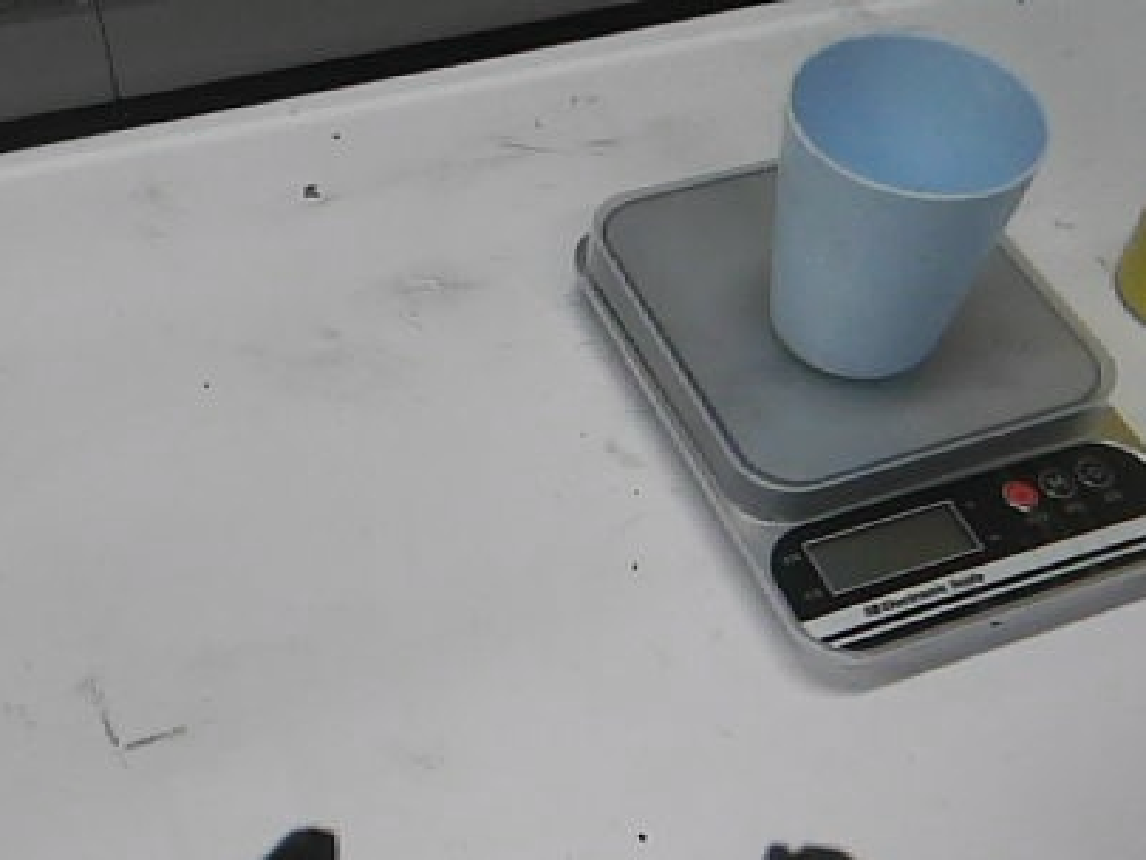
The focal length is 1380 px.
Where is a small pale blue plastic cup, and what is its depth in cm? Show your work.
Pixel: (909, 140)
Endpoints: (782, 153), (985, 254)
Size in pixels = √((985 − 782)² + (254 − 153)²) = 227 px
Physical size ≈ 6.6 cm
Depth = focal length × physical size ÷ size in pixels = 1380 × 6.6 ÷ 227 = 40.1 cm
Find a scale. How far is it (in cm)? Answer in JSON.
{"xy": [940, 510], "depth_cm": 44.1}
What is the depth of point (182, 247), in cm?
52.0
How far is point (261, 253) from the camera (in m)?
0.521
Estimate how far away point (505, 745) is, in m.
0.406
